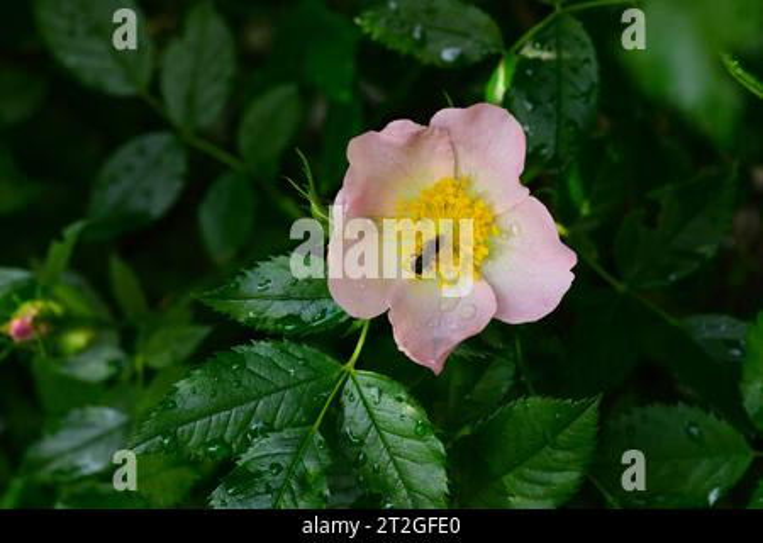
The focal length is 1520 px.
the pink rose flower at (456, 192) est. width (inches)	1.7
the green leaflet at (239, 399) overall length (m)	0.041
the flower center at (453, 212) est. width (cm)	2.0
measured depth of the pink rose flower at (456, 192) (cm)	30.0
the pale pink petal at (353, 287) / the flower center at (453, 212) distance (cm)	3.1
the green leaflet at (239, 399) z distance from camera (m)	0.289
